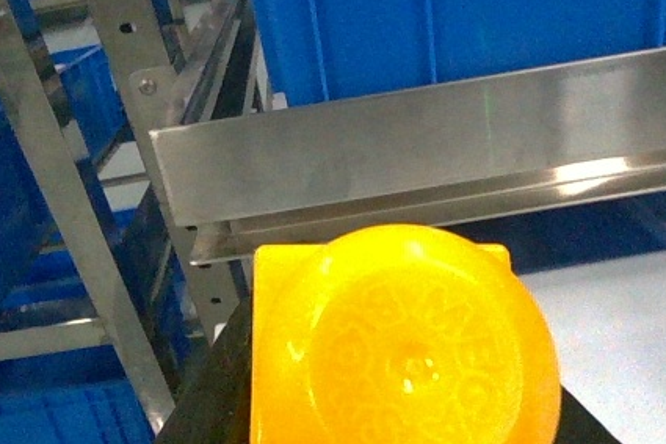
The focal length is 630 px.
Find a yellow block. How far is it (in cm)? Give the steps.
Pixel: (405, 405)
Opposite edges: (253, 385), (558, 385)
Apparent size = 558 - 253 = 305 px
Real size: about 3.1 cm
Distance = focal length * real size / apparent size = 630 * 3.1 / 305 = 6.4 cm
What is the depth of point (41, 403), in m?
0.876
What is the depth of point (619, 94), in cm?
38.0
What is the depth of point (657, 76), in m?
0.376
